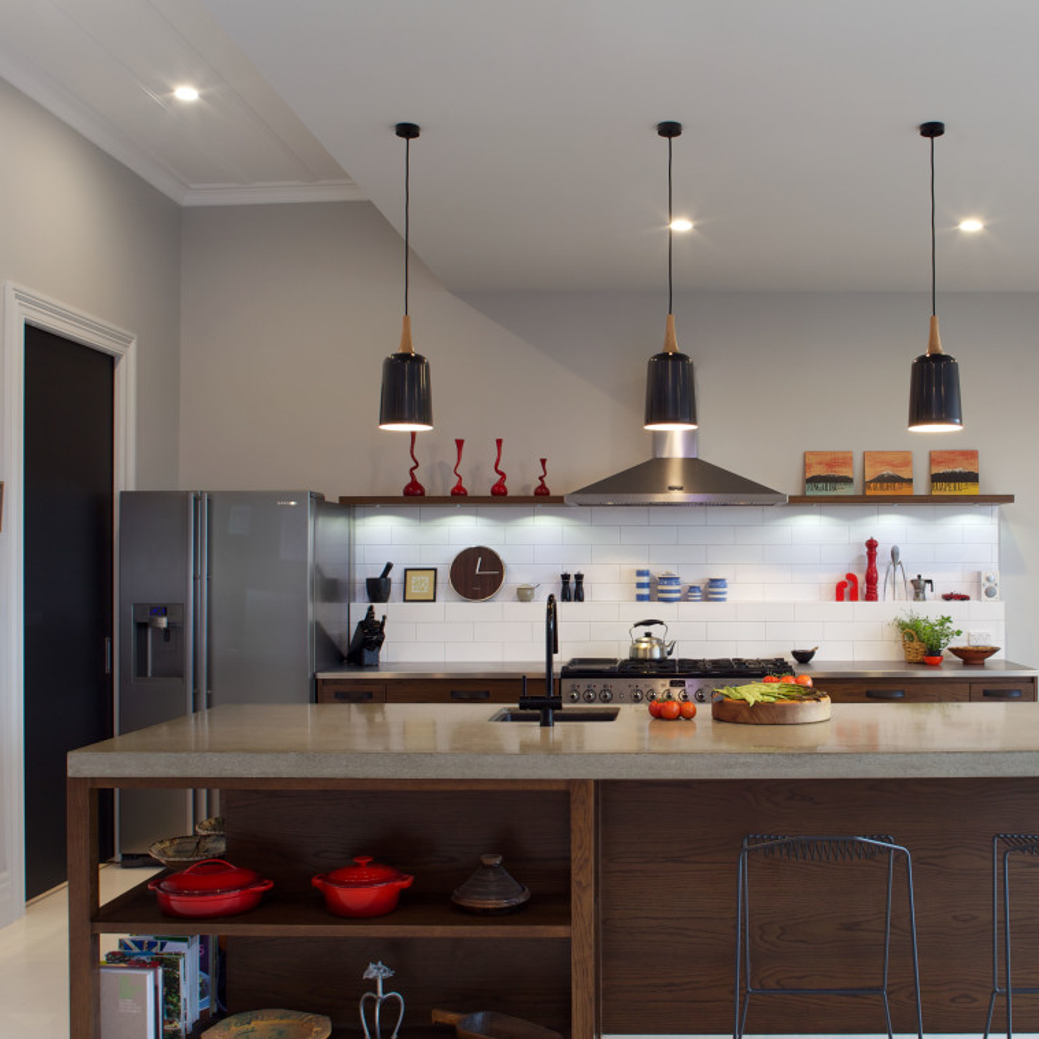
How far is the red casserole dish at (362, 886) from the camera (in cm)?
270.5
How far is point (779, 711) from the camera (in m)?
3.016
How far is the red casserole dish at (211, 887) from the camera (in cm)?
275.4
